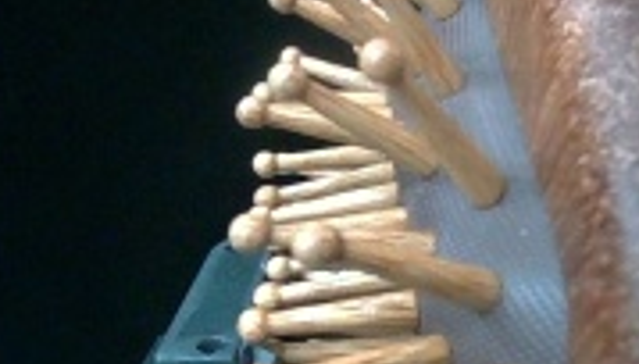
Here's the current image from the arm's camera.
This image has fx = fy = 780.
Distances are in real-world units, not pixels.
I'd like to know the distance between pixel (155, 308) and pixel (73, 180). 24.5 centimetres
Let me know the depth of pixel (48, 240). 113.3 centimetres
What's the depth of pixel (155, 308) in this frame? 123.6 centimetres
